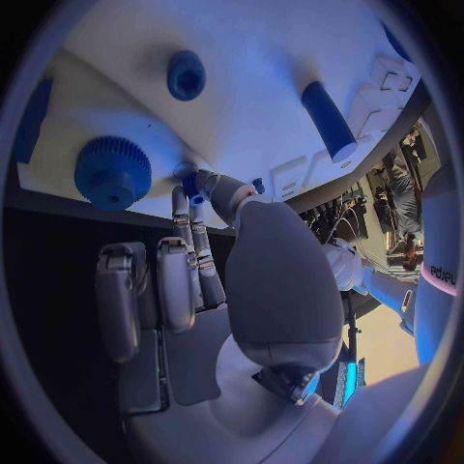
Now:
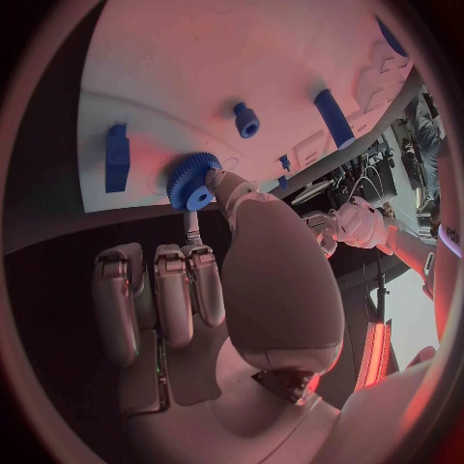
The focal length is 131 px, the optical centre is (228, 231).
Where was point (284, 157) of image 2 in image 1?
[259, 180]
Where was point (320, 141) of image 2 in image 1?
[302, 168]
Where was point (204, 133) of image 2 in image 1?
[147, 114]
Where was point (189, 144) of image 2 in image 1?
[128, 126]
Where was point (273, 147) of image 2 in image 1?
[244, 162]
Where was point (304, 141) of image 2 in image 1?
[283, 165]
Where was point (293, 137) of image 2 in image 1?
[271, 156]
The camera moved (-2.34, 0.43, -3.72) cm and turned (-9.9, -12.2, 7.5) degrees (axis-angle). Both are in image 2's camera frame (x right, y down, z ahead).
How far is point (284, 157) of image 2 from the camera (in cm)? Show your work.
In image 1: (259, 180)
Lens distortion: too large to triangulate
Depth by eye ≈ 18.3 cm
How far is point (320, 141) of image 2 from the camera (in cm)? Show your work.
In image 1: (302, 168)
Lens distortion: too large to triangulate
Depth by eye ≈ 15.6 cm
